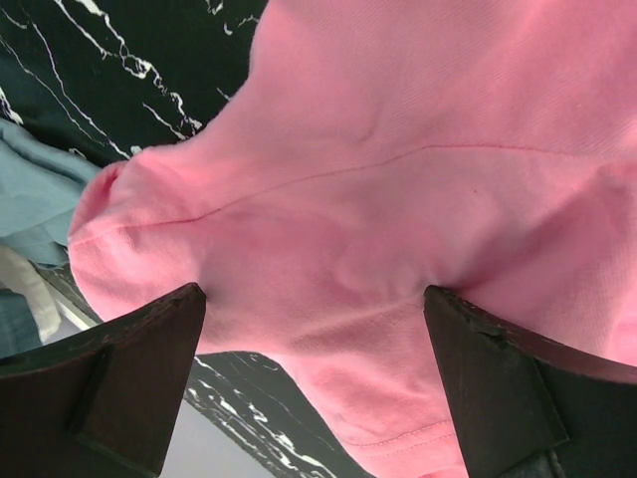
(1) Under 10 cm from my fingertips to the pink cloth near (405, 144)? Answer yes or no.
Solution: yes
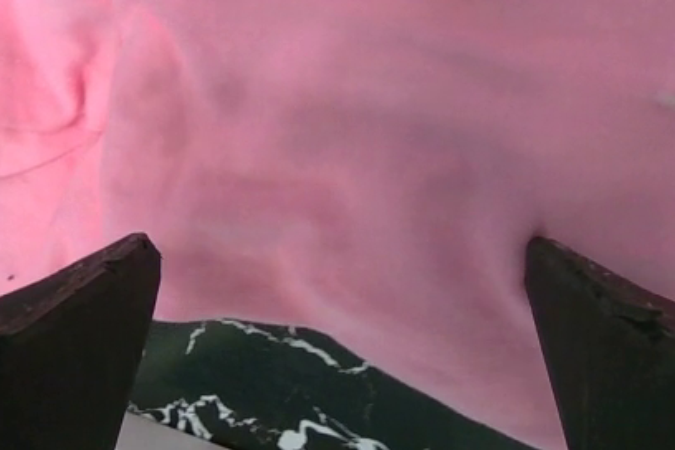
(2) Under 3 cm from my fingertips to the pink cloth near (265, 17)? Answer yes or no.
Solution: no
